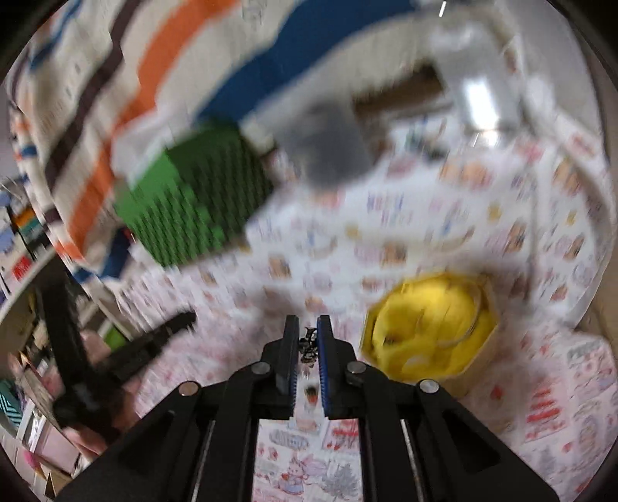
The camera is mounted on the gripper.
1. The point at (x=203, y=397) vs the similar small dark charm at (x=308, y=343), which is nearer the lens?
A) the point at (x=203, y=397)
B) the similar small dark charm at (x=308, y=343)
A
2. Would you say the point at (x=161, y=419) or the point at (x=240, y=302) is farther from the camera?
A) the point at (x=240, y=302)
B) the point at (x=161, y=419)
A
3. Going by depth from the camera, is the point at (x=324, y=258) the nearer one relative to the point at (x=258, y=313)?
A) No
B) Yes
B
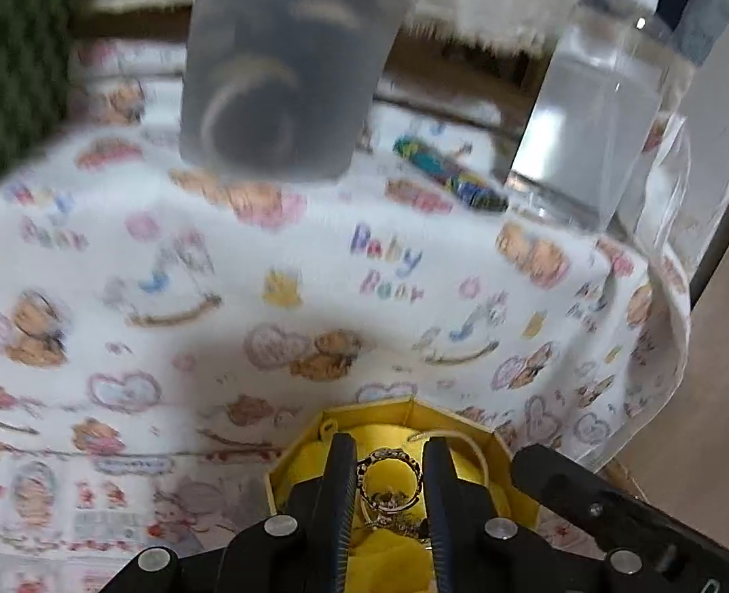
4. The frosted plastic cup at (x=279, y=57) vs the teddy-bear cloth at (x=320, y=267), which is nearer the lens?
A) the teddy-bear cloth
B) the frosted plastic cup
B
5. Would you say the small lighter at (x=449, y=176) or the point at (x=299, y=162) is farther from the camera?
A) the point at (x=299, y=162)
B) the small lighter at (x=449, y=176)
B
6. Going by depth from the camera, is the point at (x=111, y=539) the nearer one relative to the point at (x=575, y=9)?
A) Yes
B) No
A
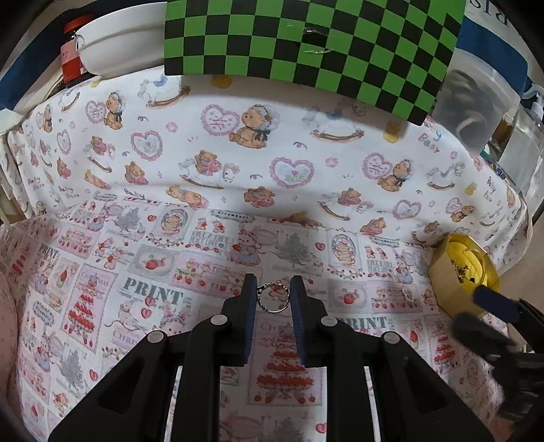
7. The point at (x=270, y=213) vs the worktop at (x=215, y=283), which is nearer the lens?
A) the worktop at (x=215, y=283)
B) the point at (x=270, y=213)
A
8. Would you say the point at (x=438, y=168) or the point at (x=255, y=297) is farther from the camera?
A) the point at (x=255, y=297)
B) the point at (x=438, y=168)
B
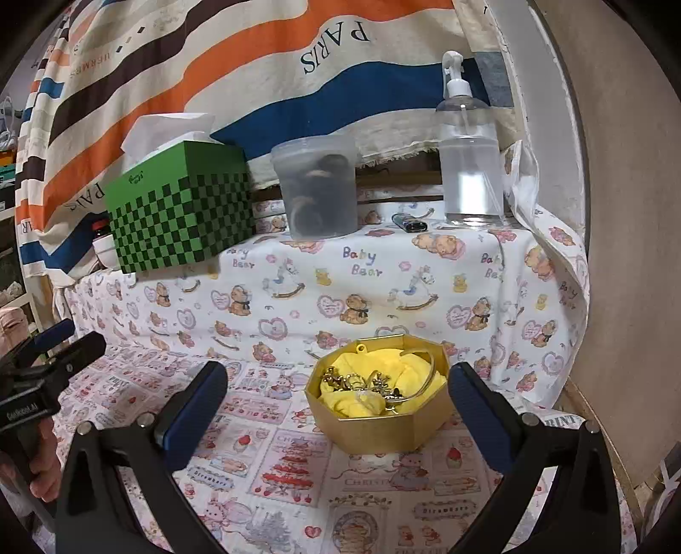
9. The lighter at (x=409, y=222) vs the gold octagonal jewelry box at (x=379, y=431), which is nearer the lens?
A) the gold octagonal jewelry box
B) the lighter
A
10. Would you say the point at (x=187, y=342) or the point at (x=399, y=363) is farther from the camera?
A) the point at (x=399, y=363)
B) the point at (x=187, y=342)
B
